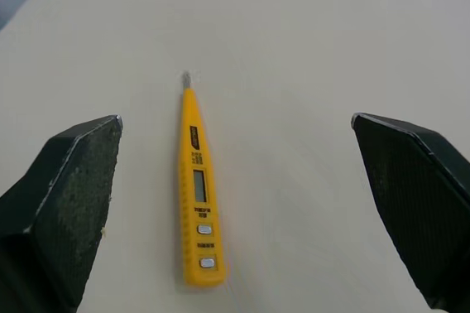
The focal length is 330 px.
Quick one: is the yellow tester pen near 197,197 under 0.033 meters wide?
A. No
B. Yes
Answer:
B
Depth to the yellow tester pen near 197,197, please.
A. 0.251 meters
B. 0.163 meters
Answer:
B
